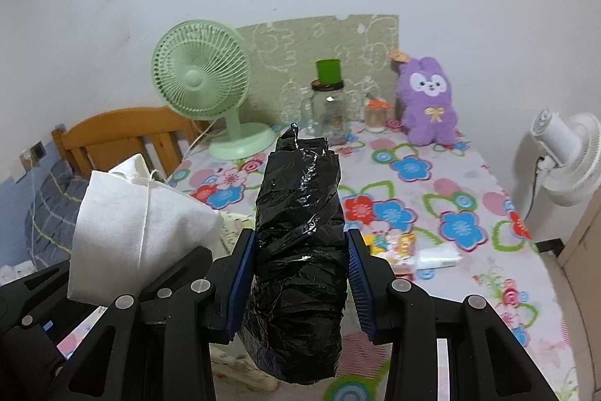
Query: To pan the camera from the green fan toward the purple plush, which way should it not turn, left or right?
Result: left
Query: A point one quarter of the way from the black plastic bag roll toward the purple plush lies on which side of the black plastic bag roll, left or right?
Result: right
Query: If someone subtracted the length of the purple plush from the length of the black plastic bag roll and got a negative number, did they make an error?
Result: no
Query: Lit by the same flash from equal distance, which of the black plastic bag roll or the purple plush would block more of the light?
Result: the purple plush
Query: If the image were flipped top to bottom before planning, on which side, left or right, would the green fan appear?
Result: left
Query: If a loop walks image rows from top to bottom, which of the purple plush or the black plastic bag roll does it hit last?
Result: the black plastic bag roll
